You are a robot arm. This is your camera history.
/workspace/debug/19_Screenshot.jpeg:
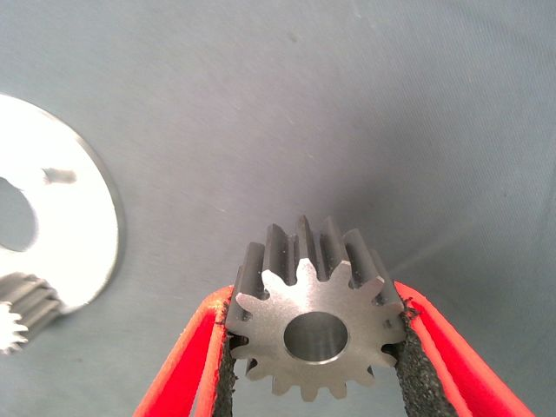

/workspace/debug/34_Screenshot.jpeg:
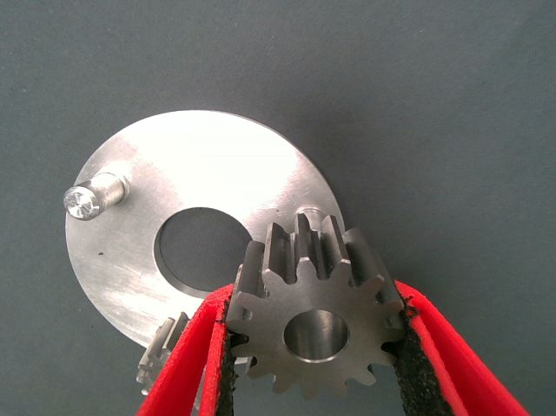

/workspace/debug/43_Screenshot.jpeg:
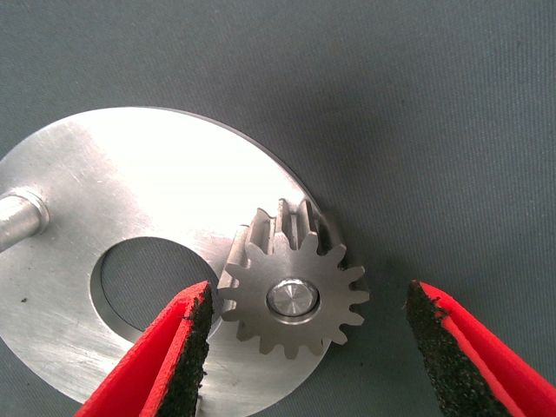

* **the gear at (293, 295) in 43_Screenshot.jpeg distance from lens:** 9.0 cm
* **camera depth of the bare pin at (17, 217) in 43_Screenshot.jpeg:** 10.0 cm
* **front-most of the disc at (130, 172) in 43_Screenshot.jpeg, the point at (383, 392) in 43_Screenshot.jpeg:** The disc at (130, 172) in 43_Screenshot.jpeg
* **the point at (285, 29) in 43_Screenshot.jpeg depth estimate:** 9.5 cm
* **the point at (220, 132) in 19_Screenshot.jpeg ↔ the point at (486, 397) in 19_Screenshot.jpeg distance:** 14.6 cm
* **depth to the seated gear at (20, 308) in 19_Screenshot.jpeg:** 18.4 cm
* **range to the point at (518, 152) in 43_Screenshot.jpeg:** 10.6 cm
